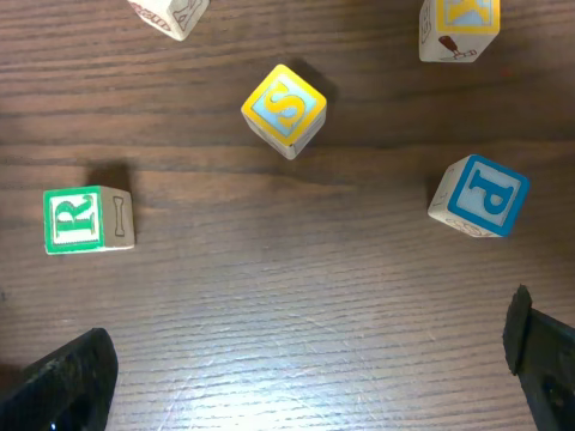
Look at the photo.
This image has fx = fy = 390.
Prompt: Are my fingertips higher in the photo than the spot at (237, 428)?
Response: Yes.

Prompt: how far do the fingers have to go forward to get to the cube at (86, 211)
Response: I'd say 91 mm.

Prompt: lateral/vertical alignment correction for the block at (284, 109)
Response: 9 mm left and 40 mm up, roughly.

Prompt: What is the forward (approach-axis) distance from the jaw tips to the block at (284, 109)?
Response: Something like 113 mm.

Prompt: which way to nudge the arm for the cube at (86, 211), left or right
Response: Should be left.

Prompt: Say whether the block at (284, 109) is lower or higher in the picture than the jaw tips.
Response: In the picture, the block at (284, 109) appears higher than the jaw tips.

